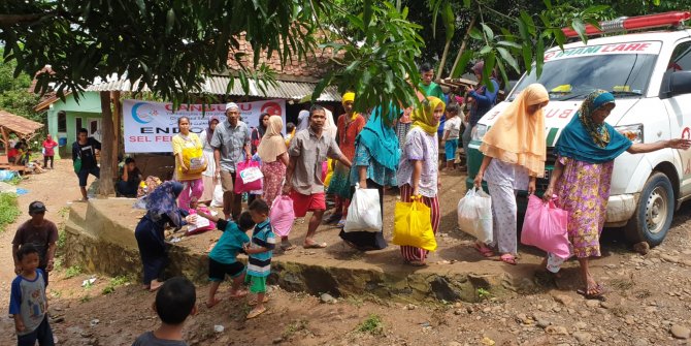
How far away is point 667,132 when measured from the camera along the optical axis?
4.77 m

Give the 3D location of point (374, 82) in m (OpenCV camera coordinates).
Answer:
(0.15, -0.45, 2.57)

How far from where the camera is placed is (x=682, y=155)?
5.05 metres

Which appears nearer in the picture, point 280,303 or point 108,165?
point 280,303

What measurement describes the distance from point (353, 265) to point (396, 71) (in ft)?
8.71

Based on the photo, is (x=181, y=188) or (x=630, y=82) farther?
(x=181, y=188)

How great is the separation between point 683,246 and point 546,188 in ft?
5.22

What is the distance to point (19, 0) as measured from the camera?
3051mm

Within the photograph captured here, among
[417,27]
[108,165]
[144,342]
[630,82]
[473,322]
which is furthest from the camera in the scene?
[108,165]

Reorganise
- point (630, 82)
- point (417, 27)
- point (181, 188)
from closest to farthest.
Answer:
point (417, 27)
point (630, 82)
point (181, 188)

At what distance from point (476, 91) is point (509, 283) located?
361 cm

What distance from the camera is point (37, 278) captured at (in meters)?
4.36

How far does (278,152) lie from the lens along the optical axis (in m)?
6.06

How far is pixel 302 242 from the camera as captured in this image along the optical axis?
19.4 ft

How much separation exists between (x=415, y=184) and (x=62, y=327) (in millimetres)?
4529

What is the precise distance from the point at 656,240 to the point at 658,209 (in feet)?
0.99

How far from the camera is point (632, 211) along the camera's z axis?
4.55 metres

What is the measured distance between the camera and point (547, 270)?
443 cm

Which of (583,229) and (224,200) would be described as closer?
(583,229)

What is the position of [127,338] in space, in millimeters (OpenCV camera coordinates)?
(-2286, 1730, 5441)

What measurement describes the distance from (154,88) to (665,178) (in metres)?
4.53

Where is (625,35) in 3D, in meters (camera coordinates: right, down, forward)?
(3.04, -1.49, 5.64)

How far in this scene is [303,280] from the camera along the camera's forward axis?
5.11 m
